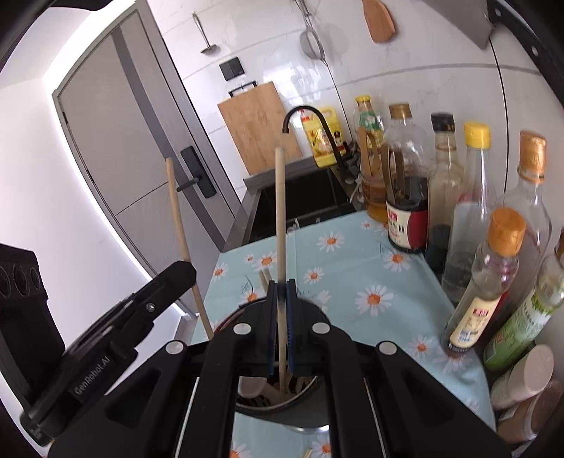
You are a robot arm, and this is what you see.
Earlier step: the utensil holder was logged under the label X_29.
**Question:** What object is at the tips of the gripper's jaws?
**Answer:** A long, thin, pale wooden stick is at the tips of the jaws.

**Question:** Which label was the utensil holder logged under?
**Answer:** The utensil holder was logged under the label X_29.

**Question:** how far is it the surface at <247, 115> to the bamboo cutting board @ <259, 127>
Round it.
**Answer:** 7 centimeters

**Question:** How far are the spot @ <251, 386> and the curved black tap @ <325, 127> from each other? Round it.
**Answer:** 78 centimeters

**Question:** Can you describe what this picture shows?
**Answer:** A black gripper reaches over a kitchen counter with a flowered blue covering, a dark container of utensils, a sink with a black tap, and a group of bottles on the right.

**Question:** What's the distance to the bamboo cutting board @ <259, 127> from the camera position? Round it.
**Answer:** 84 centimeters

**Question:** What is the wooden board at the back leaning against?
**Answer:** The white wall

